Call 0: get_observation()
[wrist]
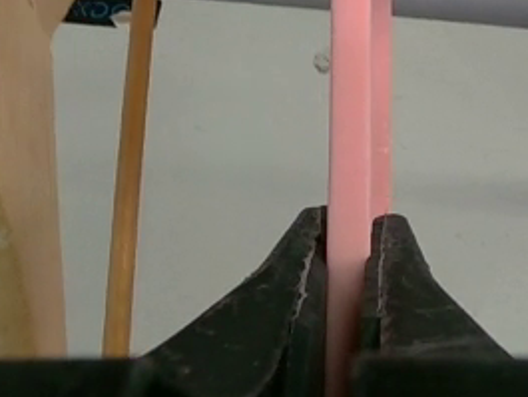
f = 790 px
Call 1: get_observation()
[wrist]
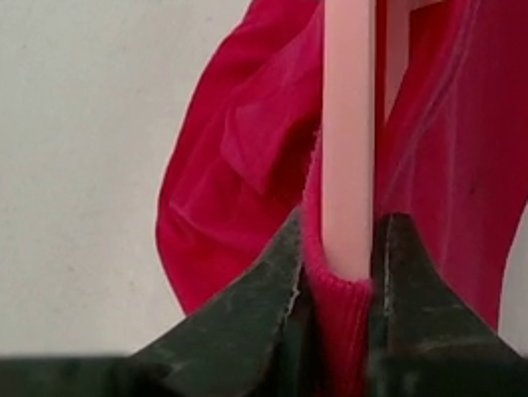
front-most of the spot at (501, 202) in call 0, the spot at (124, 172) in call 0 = the spot at (124, 172) in call 0
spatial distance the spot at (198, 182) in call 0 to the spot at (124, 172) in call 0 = 329 millimetres
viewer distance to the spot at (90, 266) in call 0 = 610 millimetres
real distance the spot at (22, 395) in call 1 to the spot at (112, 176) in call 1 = 464 millimetres
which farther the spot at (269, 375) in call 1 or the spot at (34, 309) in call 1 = the spot at (34, 309) in call 1
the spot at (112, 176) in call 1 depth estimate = 493 millimetres
